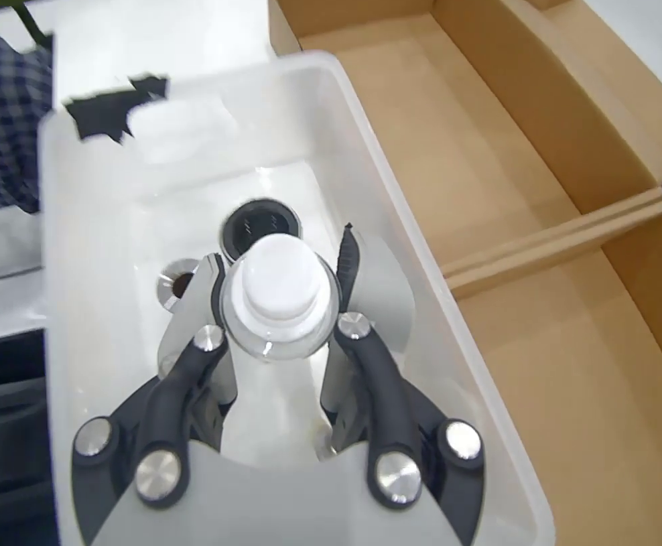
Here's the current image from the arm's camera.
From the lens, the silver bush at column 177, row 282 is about 19.8 cm away.
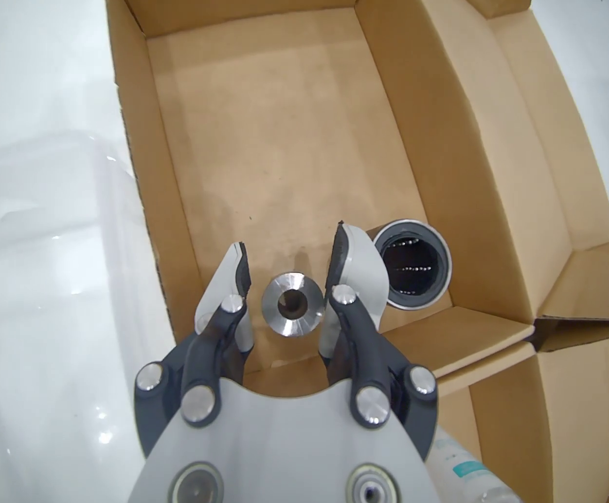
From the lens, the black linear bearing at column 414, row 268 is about 14.9 cm away.
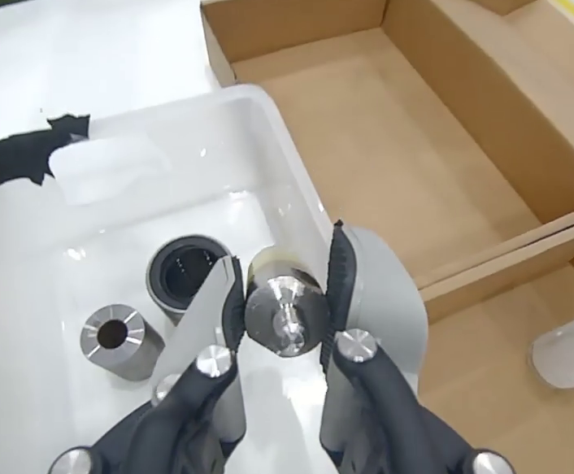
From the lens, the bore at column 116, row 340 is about 24.0 cm away.
